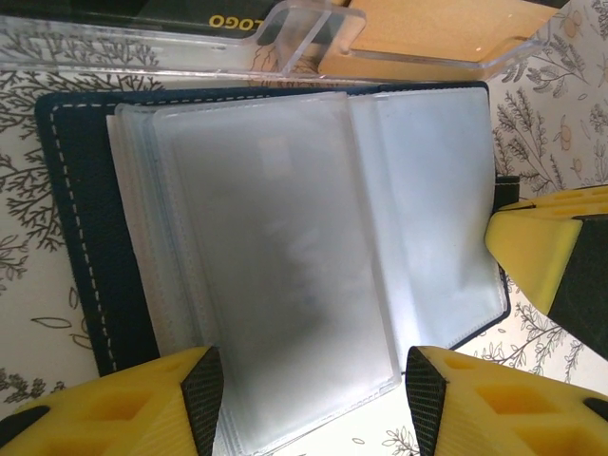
planar fingertip move to the dark navy card holder at [76, 237]	Left: 6 cm; up: 3 cm
lateral correction for the black card printed LOGO at [190, 14]	Left: 3 cm
forward distance from fingertips along the gripper's pointing direction to the black card printed LOGO at [190, 14]	4 cm
the dark navy card holder at [76, 237] range from camera	9 cm
